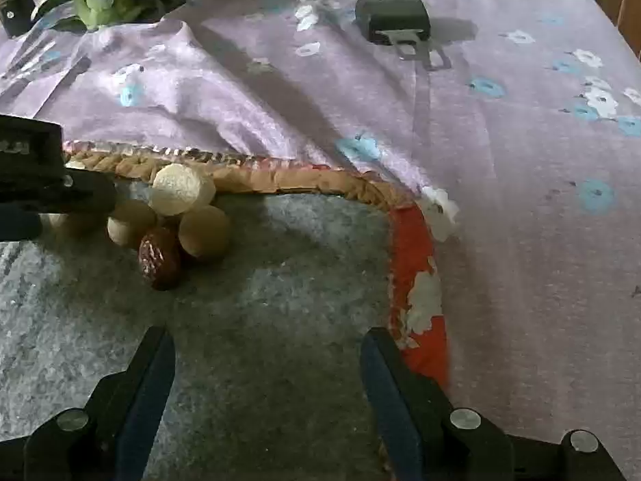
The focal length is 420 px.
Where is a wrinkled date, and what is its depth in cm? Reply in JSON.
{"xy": [160, 258], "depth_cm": 16.2}
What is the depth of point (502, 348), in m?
0.129
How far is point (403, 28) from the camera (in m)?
0.256
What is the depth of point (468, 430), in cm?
6.9
